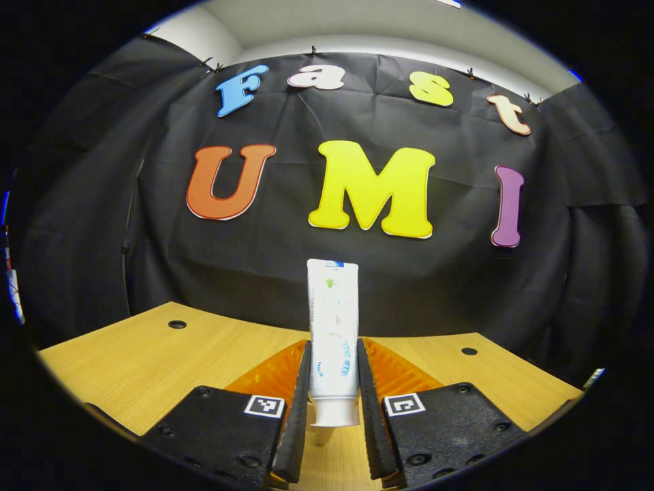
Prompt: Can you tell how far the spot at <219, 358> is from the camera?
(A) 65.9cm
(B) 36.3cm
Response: (B)

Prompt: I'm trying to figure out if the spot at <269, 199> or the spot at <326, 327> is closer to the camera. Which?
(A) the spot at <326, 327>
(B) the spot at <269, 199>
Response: (A)

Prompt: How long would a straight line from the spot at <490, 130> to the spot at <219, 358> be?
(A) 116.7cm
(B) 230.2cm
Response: (A)

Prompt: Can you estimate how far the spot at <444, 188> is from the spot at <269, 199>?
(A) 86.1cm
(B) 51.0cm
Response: (B)

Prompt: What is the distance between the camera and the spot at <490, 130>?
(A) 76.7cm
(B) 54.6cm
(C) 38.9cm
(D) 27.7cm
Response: (B)

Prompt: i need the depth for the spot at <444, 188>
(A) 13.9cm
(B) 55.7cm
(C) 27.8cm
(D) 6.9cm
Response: (B)

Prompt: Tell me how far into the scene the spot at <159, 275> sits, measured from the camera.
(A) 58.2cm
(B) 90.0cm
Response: (A)

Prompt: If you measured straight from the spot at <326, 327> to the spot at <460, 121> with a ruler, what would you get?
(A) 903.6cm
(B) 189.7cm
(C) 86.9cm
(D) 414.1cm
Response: (C)

